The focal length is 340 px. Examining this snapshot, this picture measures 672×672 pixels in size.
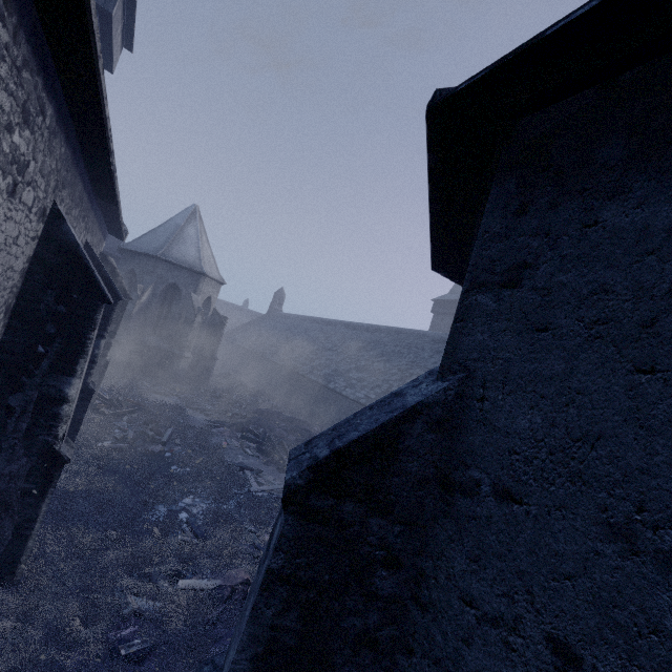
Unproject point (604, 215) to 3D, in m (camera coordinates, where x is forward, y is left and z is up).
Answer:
(2.09, -1.67, 0.75)

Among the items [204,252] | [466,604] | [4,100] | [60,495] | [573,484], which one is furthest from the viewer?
[204,252]

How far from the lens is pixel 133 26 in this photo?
1350 centimetres

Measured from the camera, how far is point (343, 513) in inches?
93.0

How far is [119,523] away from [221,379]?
75.4 ft

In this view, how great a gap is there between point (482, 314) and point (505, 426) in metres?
0.86

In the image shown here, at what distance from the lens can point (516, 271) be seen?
8.11 feet

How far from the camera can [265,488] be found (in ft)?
36.0

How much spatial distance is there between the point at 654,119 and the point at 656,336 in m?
1.37

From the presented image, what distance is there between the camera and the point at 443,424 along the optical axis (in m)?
2.50

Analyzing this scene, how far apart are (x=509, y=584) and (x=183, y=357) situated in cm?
2129

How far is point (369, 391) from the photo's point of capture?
21.1m

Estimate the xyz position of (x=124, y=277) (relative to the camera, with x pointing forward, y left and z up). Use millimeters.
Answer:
(20609, 12977, 3574)

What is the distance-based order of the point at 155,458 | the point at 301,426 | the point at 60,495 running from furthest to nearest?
1. the point at 301,426
2. the point at 155,458
3. the point at 60,495

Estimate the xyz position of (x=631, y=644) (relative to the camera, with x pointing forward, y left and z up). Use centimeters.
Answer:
(149, -131, -137)

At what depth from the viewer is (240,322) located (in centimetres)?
6347

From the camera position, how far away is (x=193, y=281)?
845 inches

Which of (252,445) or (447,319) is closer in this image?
(252,445)

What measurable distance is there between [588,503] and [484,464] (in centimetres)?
59

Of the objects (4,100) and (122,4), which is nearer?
(4,100)

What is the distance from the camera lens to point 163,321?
833 inches

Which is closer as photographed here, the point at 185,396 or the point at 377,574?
the point at 377,574

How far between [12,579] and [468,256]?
28.5 ft
